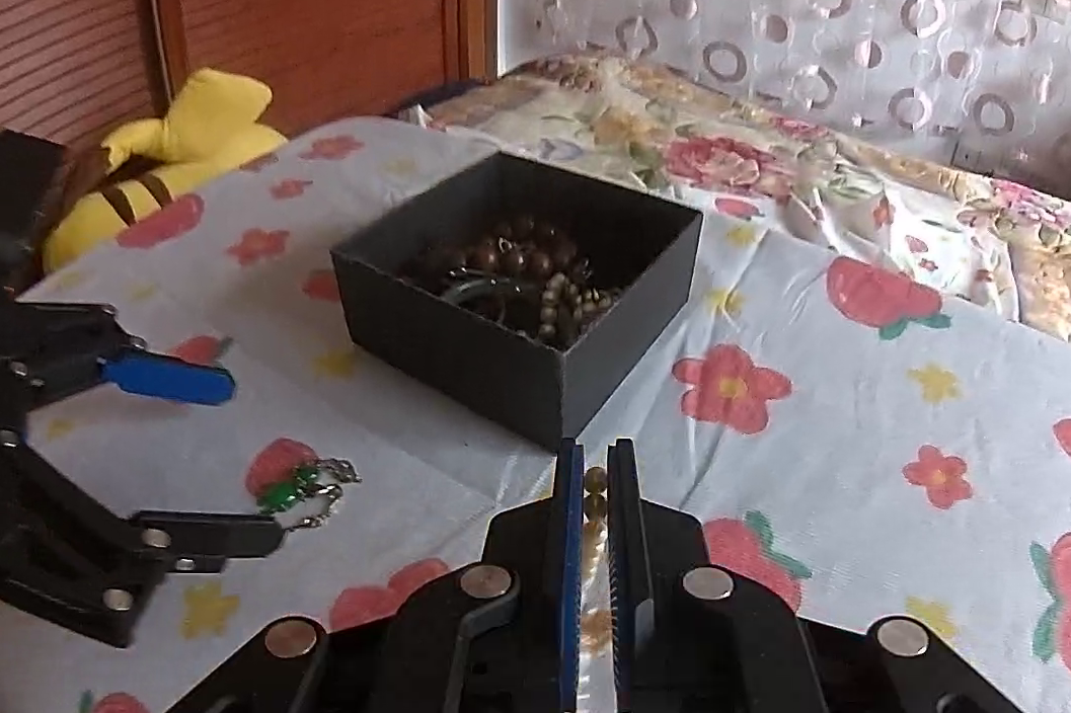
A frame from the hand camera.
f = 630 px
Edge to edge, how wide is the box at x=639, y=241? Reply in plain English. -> Around 6 inches across.
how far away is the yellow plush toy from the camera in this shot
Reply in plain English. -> Estimated at 26 inches.
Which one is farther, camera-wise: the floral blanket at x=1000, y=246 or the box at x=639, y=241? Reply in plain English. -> The floral blanket, I'd say.
